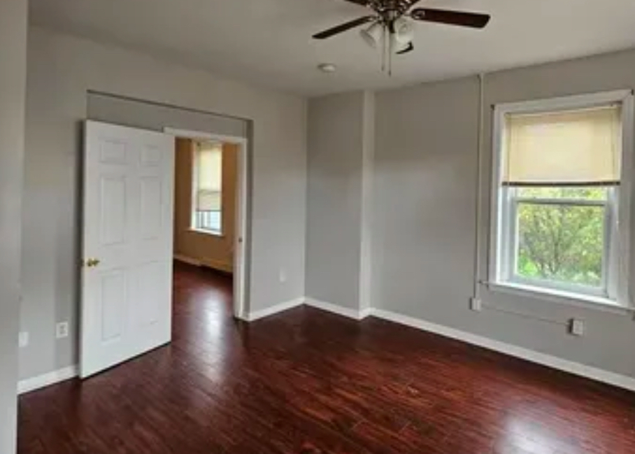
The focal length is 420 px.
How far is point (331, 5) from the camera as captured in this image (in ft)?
7.64

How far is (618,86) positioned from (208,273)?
19.6ft

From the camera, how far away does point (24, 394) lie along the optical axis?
307cm

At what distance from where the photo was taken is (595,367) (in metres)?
3.09

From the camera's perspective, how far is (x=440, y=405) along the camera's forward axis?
111 inches

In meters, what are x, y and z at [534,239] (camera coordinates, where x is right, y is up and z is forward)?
(1.87, -0.11, 3.43)

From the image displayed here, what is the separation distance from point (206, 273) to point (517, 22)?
19.0ft

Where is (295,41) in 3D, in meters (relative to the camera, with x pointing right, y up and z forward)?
(-0.15, 1.34, 2.95)

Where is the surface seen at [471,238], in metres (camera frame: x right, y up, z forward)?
(1.42, -0.10, 3.75)

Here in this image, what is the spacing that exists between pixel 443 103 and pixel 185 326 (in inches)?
132

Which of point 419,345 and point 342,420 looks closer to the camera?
point 342,420

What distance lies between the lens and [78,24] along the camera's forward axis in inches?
112

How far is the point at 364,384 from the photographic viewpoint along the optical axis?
10.3 feet

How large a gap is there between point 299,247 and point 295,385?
203 centimetres

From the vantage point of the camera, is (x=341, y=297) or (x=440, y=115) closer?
(x=440, y=115)

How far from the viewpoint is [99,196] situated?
3.27m

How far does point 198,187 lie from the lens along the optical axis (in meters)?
7.42

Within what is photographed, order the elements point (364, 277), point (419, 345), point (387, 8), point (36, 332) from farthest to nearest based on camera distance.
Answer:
point (364, 277) > point (419, 345) > point (36, 332) > point (387, 8)

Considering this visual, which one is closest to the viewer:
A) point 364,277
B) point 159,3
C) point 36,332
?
point 159,3

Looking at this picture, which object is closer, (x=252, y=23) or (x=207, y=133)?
(x=252, y=23)

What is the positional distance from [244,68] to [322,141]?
1.33 metres

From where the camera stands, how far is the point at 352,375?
3298 mm

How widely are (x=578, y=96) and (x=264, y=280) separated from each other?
136 inches
